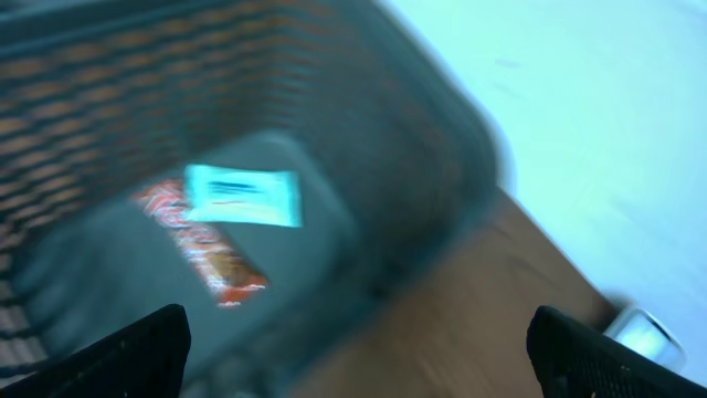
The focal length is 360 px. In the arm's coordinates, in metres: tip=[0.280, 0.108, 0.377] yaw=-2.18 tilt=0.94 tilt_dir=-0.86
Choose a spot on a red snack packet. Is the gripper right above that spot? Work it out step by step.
Red snack packet: at (234, 281)
Spot straight below the gripper: (252, 358)
Gap right in the image ≈ -0.031 m
Gap up in the image ≈ 0.082 m
Image right, in the arm's axes = (cos(yaw), sin(yaw)) = (cos(-2.18), sin(-2.18)) = (-0.572, -0.820)
Image up, in the arm's axes = (-sin(yaw), cos(yaw)) = (0.820, -0.572)
Move = gap right * image right + gap up * image up = -0.031 * (-0.572, -0.820) + 0.082 * (0.820, -0.572) = (0.085, -0.021) m
Goal = tip + move = (0.280, 0.108) + (0.085, -0.021) = (0.365, 0.087) m
Length of the move = sqrt(0.085^2 + (-0.021)^2) = 0.088 m
Lined up (within 0.02 m)? 0.088 >= 0.02, so no
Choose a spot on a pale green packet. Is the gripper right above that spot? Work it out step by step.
Pale green packet: at (234, 195)
Spot straight below the gripper: (252, 358)
Gap right in the image ≈ -0.047 m
Gap up in the image ≈ 0.194 m
Image right, in the arm's axes = (cos(yaw), sin(yaw)) = (cos(-2.18), sin(-2.18)) = (-0.572, -0.820)
Image up, in the arm's axes = (-sin(yaw), cos(yaw)) = (0.820, -0.572)
Move = gap right * image right + gap up * image up = -0.047 * (-0.572, -0.820) + 0.194 * (0.820, -0.572) = (0.186, -0.072) m
Goal = tip + move = (0.280, 0.108) + (0.186, -0.072) = (0.466, 0.036) m
Length of the move = sqrt(0.186^2 + (-0.072)^2) = 0.199 m
Lined up (within 0.02 m)? 0.199 >= 0.02, so no
